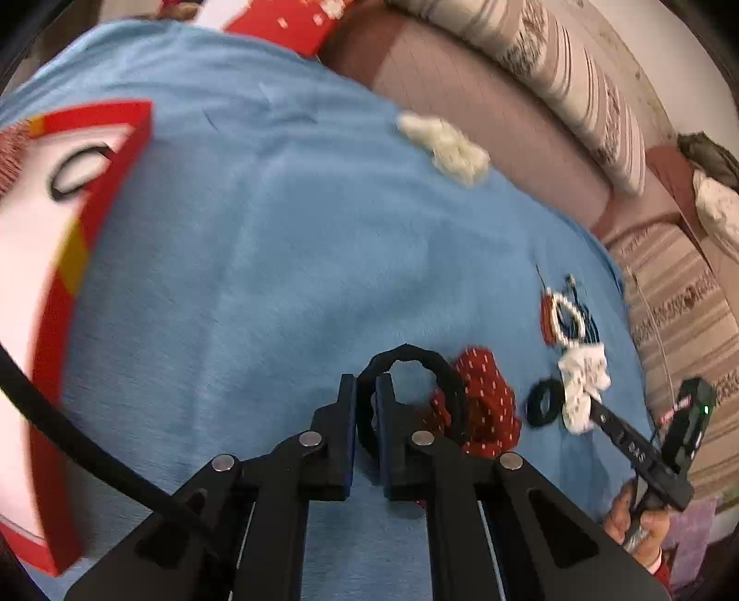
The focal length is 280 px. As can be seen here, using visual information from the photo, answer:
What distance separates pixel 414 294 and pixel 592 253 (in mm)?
626

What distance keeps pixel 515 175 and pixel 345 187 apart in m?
0.457

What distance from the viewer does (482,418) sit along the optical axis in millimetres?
134

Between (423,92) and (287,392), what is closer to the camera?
(287,392)

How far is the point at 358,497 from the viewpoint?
0.344 feet

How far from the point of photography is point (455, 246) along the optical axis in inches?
8.64

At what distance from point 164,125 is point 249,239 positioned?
0.139m

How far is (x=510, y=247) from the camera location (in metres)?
0.273

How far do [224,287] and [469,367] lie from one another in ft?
0.437

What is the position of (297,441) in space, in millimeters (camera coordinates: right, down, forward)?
(-21, 39, 76)

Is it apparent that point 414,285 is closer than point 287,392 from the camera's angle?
No

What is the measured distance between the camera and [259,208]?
0.150m

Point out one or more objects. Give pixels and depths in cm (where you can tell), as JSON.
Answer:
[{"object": "red dotted scrunchie", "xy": [489, 402], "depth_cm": 13.2}, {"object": "black hair tie", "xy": [417, 358]}, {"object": "red-rimmed white tray", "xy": [115, 153]}]

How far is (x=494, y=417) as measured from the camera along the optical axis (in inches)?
5.06

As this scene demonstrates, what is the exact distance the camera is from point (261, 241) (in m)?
0.141

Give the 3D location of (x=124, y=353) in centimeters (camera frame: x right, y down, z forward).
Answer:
(-10.2, 1.8, 8.6)

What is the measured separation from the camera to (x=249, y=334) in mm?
118

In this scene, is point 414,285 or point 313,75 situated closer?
point 414,285
